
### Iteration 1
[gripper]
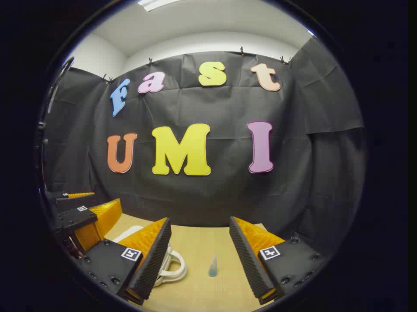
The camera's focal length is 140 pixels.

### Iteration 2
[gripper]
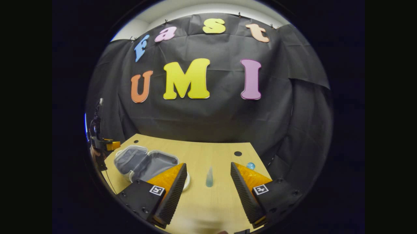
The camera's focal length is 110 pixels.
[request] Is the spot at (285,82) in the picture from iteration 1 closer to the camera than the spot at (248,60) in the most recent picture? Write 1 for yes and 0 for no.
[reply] 0
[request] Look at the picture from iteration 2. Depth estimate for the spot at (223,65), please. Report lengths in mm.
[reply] 654 mm
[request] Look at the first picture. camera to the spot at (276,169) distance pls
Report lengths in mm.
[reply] 800 mm
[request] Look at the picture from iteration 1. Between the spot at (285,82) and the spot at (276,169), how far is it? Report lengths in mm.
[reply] 792 mm
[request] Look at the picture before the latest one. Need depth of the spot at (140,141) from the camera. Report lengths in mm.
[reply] 881 mm
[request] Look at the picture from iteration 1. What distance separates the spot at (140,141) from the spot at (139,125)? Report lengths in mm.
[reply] 138 mm
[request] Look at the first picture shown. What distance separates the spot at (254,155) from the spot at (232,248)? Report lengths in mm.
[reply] 621 mm
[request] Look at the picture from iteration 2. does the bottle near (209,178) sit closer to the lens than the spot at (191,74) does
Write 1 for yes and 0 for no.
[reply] 1
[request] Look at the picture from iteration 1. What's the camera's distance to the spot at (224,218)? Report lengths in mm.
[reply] 800 mm
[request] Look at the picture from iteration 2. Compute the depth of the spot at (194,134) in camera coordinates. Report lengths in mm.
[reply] 840 mm
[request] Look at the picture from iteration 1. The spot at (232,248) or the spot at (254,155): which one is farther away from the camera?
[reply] The spot at (254,155)
